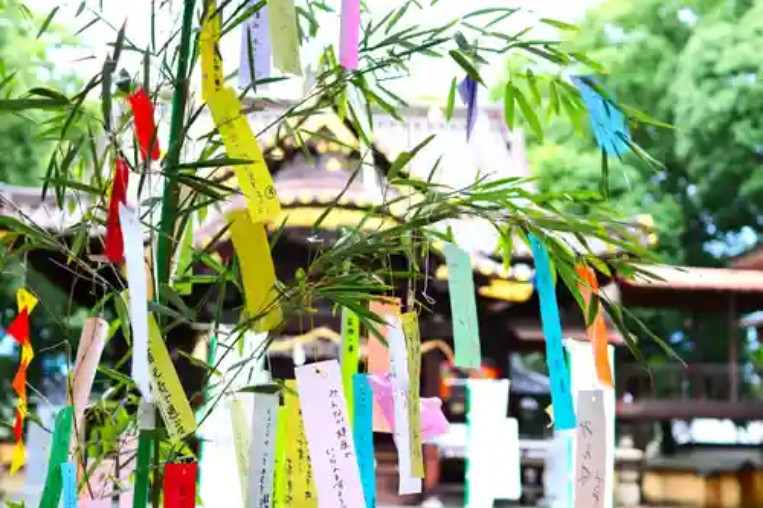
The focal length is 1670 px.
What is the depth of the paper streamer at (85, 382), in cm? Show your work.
Endpoints: (104, 319), (72, 447)
Real span ≈ 24.1 cm
Span in the image = sqrt((104 - 72)^2 + (447 - 319)^2) = 132 px
Distance from the camera = focal length * real span / span in the image = 1670 * 24.1 / 132 = 304.9 cm
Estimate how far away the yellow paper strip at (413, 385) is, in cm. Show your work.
Endpoints: (409, 311), (420, 478)
Real span ≈ 32.9 cm
Span in the image = sqrt((420 - 409)^2 + (478 - 311)^2) = 167 px
Distance from the camera = focal length * real span / span in the image = 1670 * 32.9 / 167 = 329.0 cm
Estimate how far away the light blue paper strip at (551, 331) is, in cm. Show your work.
Endpoints: (540, 240), (566, 429)
Real span ≈ 38.0 cm
Span in the image = sqrt((566 - 540)^2 + (429 - 240)^2) = 191 px
Distance from the camera = focal length * real span / span in the image = 1670 * 38.0 / 191 = 332.3 cm
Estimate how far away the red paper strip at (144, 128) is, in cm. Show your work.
Endpoints: (138, 88), (150, 159)
Real span ≈ 12.6 cm
Span in the image = sqrt((150 - 138)^2 + (159 - 88)^2) = 72 px
Distance from the camera = focal length * real span / span in the image = 1670 * 12.6 / 72 = 292.2 cm
